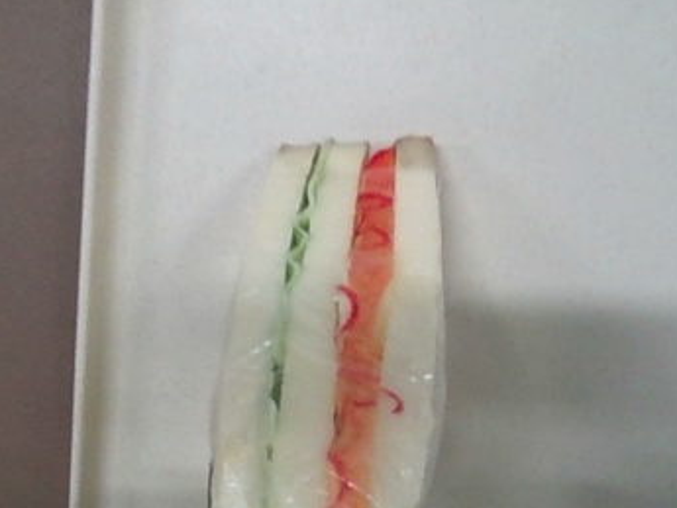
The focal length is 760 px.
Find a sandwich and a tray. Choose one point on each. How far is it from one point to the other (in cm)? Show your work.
Sandwich: at (328, 424), depth ≈ 16.8 cm
Tray: at (664, 130), depth ≈ 21.4 cm
Offset in the image plane ≈ 12.3 cm
Depth offset = 21.4 - 16.8 = 4.6 cm
Straight-line distance = sqrt(offset in the image plane^2 + depth offset^2) = sqrt(12.3^2 + 4.6^2) = 13.1 cm
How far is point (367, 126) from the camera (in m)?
0.22
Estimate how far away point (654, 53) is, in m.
0.21
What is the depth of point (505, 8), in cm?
21.3
